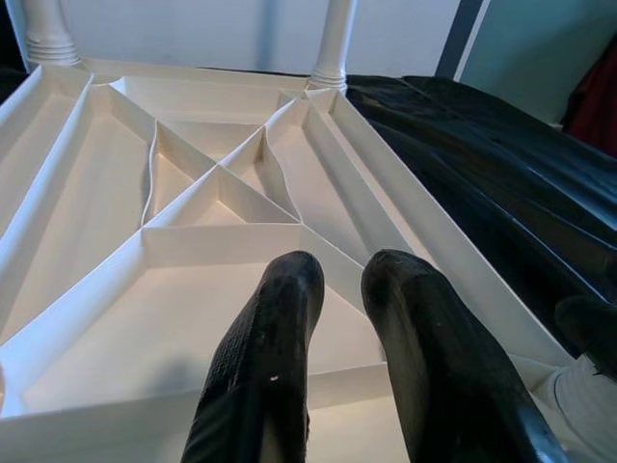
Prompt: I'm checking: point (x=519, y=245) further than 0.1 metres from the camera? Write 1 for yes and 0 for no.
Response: 1

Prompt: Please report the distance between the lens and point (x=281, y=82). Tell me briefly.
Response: 0.407 metres or so.

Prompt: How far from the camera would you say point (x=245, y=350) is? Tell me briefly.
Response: Looks like 0.064 metres.

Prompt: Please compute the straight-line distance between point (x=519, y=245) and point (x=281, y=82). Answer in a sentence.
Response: That's roughly 0.275 metres.

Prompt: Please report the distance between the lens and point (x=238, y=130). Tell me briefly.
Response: Close to 0.330 metres.

